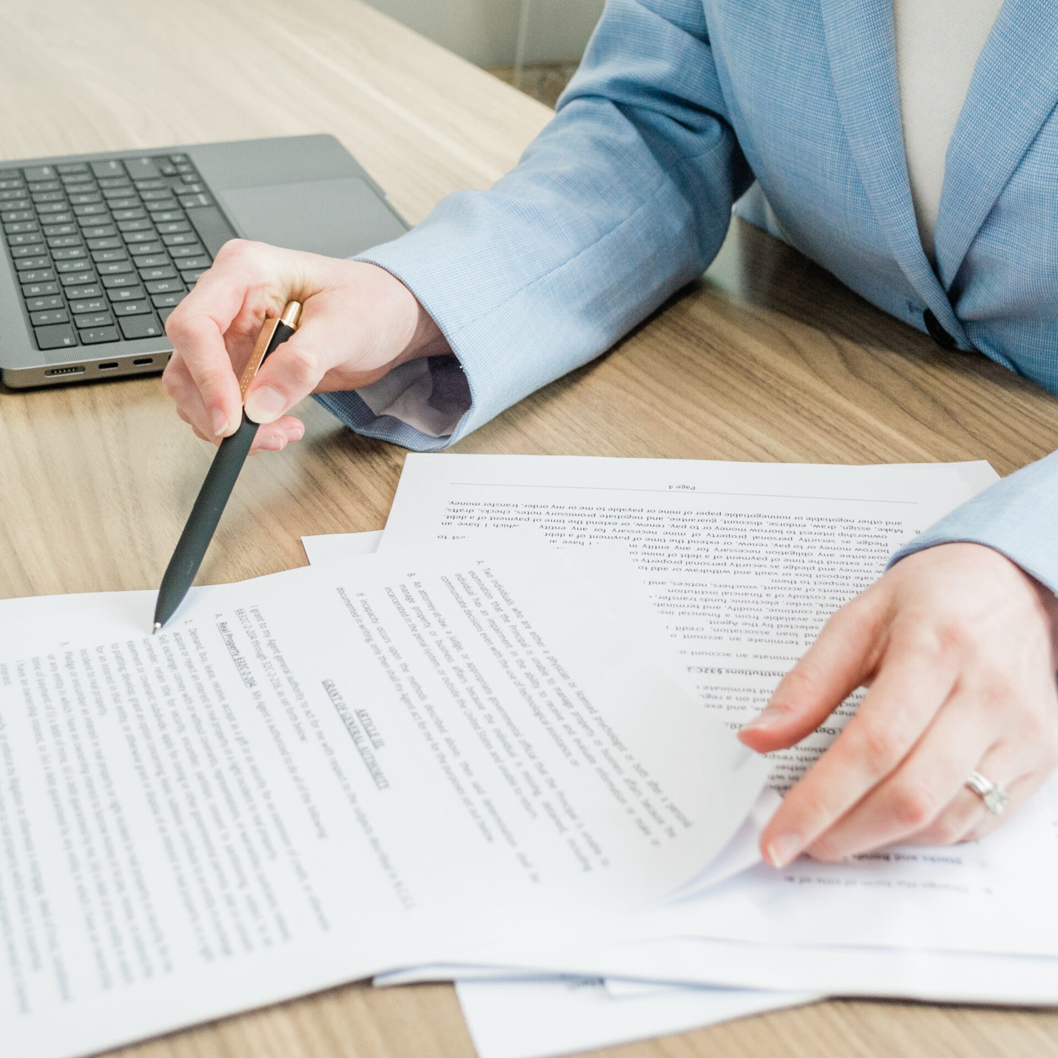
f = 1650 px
1. From where this photo was taken, how far away is the gold pen clip, in centimetres? Number only.
60.1
2. whether the pen at x=220, y=476 is farther from the viewer than the laptop trackpad
Return a boolean.
false
3. Is the spot at pixel x=704, y=885 further away from the camera than the spot at pixel x=703, y=573? Return a boolean.
false
4. Estimate, in the real 3D scene, the distance from the spot at pixel x=353, y=210 to the pen at x=220, y=476. Measure in centimetres. Number only.
27.3
5. The spot at pixel x=353, y=210 is how far from the camera, in centimetres? Number only.
81.4
6. I'd like the distance from the camera to the spot at pixel x=340, y=545. Measure in centimetres. Number only.
59.1
7. If you measured straight from the laptop trackpad at x=312, y=215 to the gold pen clip at x=264, y=343 with a ruler, what would you get, in centimetres? Number only.
22.4
